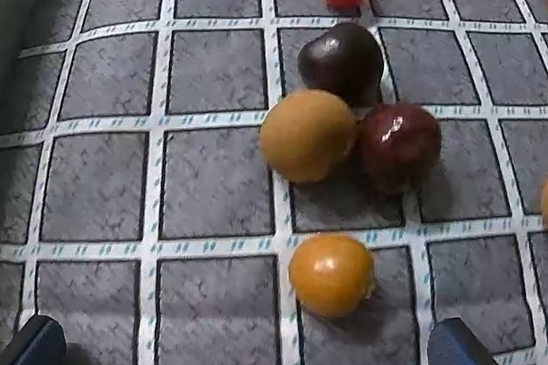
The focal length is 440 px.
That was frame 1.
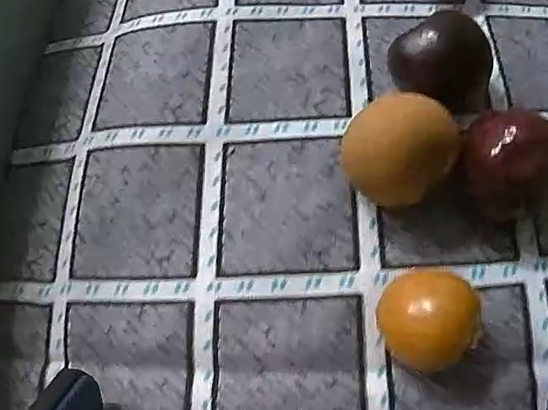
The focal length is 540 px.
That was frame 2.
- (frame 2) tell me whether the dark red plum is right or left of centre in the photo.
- right
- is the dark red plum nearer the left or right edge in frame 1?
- right
